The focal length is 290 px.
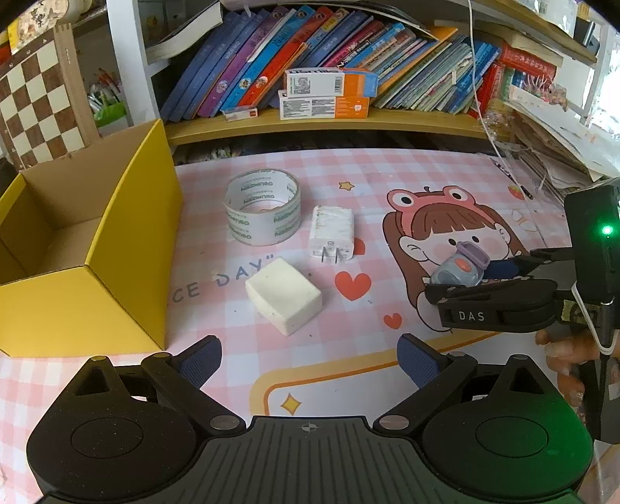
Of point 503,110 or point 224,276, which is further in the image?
point 503,110

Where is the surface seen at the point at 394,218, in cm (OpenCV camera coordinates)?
(9.8, -5.7, 32.6)

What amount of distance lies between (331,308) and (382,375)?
0.239 ft

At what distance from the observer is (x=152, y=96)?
316 mm

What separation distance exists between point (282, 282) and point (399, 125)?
36.8cm

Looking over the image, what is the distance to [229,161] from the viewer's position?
1.330 ft

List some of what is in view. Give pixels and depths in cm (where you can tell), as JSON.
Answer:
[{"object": "chessboard", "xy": [35, 105]}, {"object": "white charger plug", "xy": [332, 233], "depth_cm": 27.1}, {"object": "open yellow box", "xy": [132, 240], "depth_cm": 18.6}, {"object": "white foam block", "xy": [285, 295], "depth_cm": 22.3}]

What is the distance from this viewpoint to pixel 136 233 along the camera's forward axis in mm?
195

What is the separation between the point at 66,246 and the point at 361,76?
1.630 feet

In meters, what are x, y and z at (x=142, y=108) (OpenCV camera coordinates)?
(-0.243, -0.230, 0.318)

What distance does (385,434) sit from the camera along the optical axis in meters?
0.06

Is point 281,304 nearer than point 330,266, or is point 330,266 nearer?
point 281,304

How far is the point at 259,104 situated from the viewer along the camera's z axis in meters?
0.43

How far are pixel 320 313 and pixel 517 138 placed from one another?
56.4cm

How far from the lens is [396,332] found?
0.23 metres

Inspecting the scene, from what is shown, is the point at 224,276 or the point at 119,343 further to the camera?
the point at 224,276

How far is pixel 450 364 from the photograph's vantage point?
9.1 cm

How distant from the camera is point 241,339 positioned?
22.8cm
